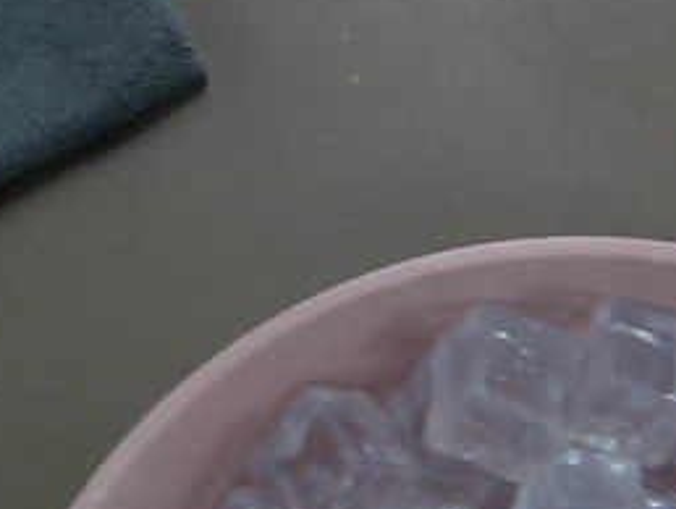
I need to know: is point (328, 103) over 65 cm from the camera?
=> No
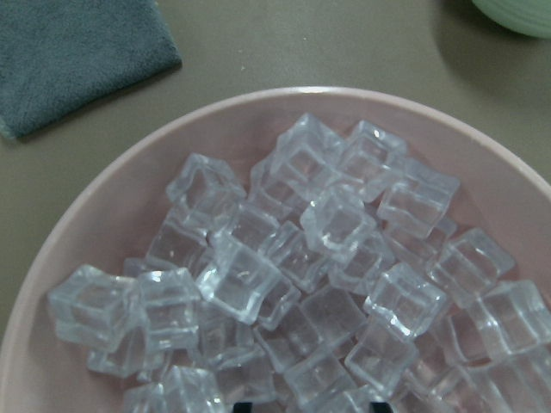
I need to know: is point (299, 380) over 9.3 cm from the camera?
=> Yes
